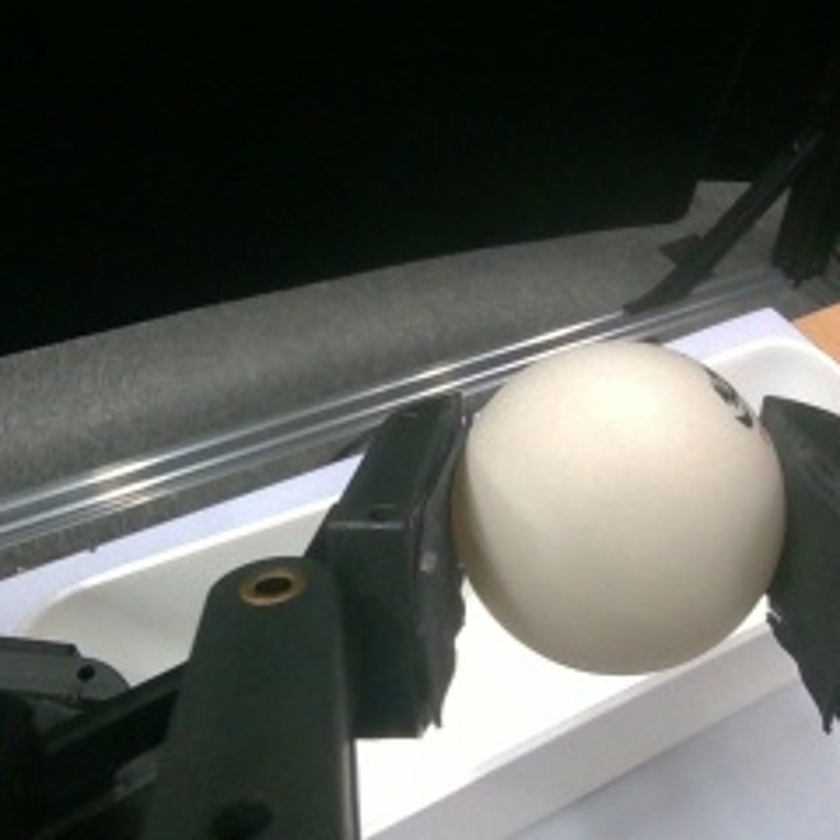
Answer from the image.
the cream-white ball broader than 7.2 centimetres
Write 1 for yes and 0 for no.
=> 0
